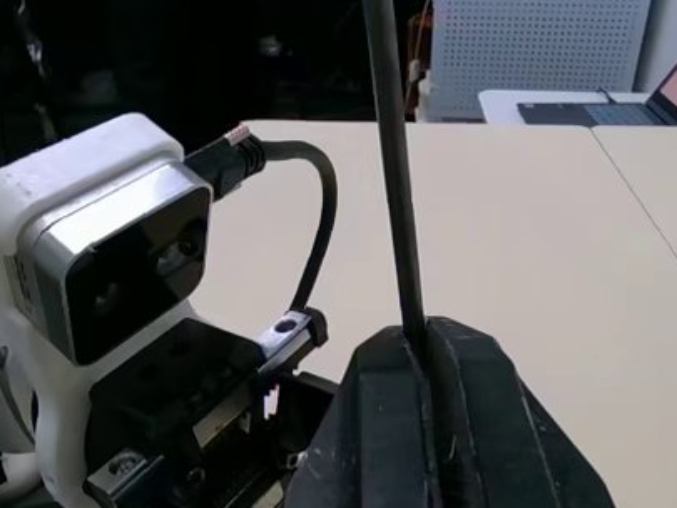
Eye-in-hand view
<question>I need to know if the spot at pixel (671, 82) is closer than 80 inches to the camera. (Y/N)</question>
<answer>Y.</answer>
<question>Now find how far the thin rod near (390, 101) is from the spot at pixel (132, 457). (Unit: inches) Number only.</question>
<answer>5</answer>
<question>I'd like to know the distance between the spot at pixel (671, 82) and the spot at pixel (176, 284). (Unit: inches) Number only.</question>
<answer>45</answer>
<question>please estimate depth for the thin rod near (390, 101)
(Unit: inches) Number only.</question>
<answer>3</answer>
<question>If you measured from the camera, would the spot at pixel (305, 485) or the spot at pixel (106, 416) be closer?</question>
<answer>spot at pixel (305, 485)</answer>
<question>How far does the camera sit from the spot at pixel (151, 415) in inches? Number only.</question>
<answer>6</answer>
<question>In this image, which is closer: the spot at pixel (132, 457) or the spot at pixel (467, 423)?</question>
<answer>spot at pixel (467, 423)</answer>
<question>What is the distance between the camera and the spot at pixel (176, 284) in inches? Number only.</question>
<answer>7</answer>
